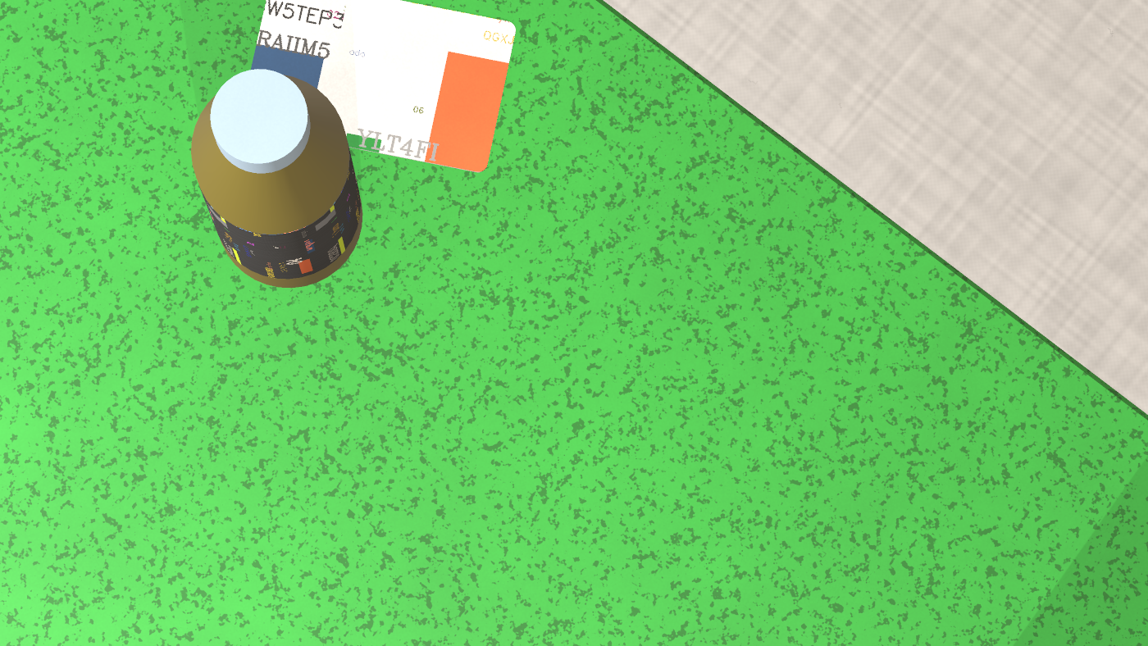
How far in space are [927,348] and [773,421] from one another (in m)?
0.06

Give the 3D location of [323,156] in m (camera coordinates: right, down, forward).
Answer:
(-0.079, -0.052, 1.343)

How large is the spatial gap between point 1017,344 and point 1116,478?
56 mm

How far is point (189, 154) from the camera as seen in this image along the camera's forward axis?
1456 mm

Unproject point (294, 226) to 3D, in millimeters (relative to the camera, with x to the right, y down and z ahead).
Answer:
(-89, -31, 1361)

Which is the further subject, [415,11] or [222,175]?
[415,11]

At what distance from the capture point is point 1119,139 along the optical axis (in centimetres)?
213.9

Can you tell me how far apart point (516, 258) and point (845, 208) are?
11.3 cm

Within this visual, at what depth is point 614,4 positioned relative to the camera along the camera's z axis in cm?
215.3

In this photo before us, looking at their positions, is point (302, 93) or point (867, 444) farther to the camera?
point (867, 444)

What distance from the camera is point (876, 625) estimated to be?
4.670 feet

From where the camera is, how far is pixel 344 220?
1.40m

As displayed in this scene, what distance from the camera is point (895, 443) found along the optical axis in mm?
1436

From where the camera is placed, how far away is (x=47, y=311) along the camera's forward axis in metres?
1.45

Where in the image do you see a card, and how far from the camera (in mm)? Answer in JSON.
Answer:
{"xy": [396, 73], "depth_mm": 1461}

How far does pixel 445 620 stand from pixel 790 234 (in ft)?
0.58

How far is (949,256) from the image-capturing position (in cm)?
212.7
